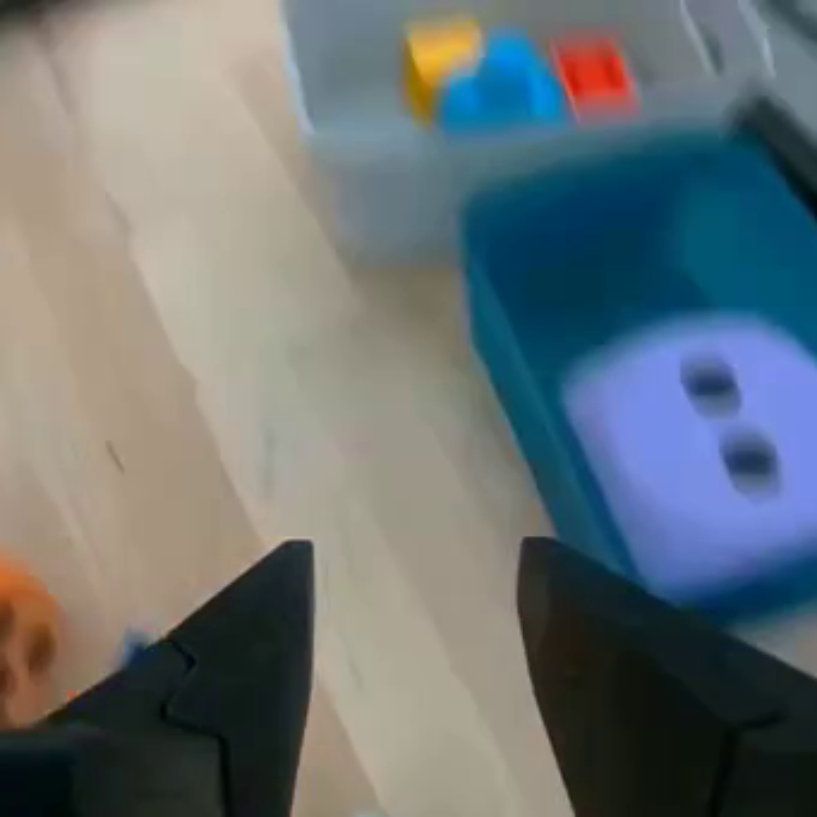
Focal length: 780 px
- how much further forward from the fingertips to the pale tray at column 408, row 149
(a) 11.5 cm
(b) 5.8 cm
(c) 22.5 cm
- c
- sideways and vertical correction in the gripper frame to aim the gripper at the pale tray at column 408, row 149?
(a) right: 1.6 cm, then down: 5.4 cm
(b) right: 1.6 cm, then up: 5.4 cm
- b
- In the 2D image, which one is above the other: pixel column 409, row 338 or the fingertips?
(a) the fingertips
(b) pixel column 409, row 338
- b
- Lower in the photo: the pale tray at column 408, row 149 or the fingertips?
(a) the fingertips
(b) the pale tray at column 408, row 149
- a
